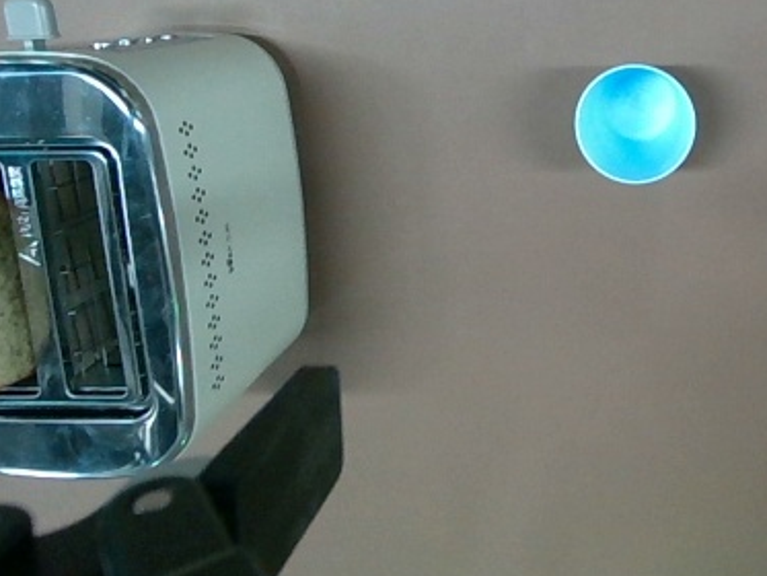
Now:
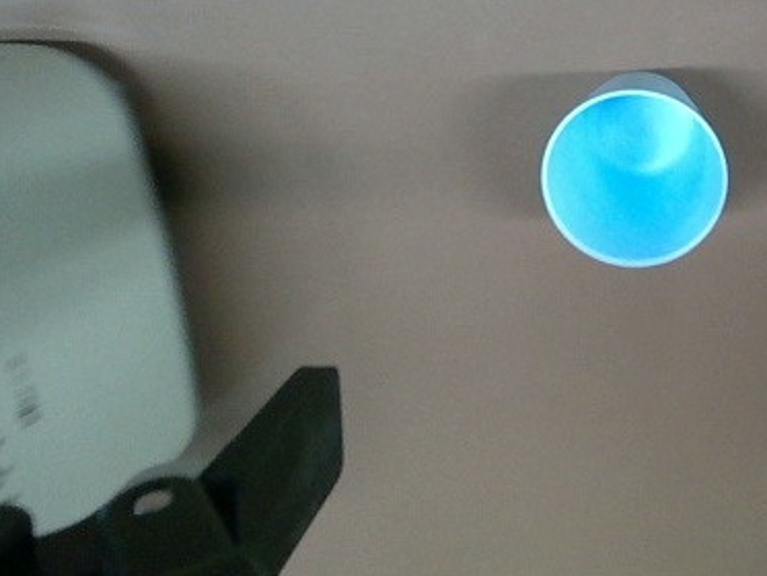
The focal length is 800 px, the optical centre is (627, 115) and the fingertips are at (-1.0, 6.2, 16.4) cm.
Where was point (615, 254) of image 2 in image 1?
[619, 174]
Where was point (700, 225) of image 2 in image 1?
[675, 151]
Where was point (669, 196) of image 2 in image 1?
[657, 143]
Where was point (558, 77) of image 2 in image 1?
[584, 69]
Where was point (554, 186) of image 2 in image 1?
[583, 127]
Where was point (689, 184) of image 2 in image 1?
[670, 131]
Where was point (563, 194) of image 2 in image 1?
[588, 133]
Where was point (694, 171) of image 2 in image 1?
[674, 127]
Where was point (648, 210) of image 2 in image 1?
[642, 147]
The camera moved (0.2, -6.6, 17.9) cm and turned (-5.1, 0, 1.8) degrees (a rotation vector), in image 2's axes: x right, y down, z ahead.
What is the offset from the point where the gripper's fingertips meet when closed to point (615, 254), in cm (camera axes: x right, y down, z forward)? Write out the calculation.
Match in image 1: (619, 174)
Lens distortion: small
Corrected for the turn = (619, 174) rotated by (5.1, 0, -1.8) degrees = (620, 103)
Shift in y = 103 − 254 = -151 px
Pixels from centre = 103 − 115 = -12 px
Depth = (focal length × move down − pixels from centre × move ahead) ÷ shift = (800 × (-6.6) − (-12) × 17.9) ÷ (-151) = (-5280 − (-214.8)) ÷ (-151) = -5065.2 ÷ (-151) = 33.5 cm
Right of the camera = (x − centre x) × depth ÷ focal length = (615 − 627) × 33.5 ÷ 800 = -0.5 cm
Down from the camera = (y − centre y) × depth ÷ focal length = (254 − 115) × 33.5 ÷ 800 = 5.8 cm
From the fingertips = (right, down, depth) − fingertips = (-0.5, 5.8, 33.5) − (-1.0, 6.2, 16.4) = (0.5, -0.4, 17.1) cm
Is that point where the fingertips would close? no
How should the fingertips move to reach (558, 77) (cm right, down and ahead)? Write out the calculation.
Match in image 1: (584, 69)
Lens distortion: small
Corrected for the turn = (584, 69) rotated by (5.1, 0, -1.8) degrees = (581, -2)
Shift in y = -2 − 77 = -79 px
Pixels from centre = -2 − 115 = -117 px
Depth = (focal length × move down − pixels from centre × move ahead) ÷ shift = (800 × (-6.6) − (-117) × 17.9) ÷ (-79) = (-5280 − (-2094.3)) ÷ (-79) = -3185.7 ÷ (-79) = 40.3 cm
Right of the camera = (x − centre x) × depth ÷ focal length = (558 − 627) × 40.3 ÷ 800 = -3.5 cm
Down from the camera = (y − centre y) × depth ÷ focal length = (77 − 115) × 40.3 ÷ 800 = -1.9 cm
From the fingertips = (right, down, depth) − fingertips = (-3.5, -1.9, 40.3) − (-1.0, 6.2, 16.4) = (-2.5, -8.1, 23.9) cm
Is that point where the fingertips would close? no
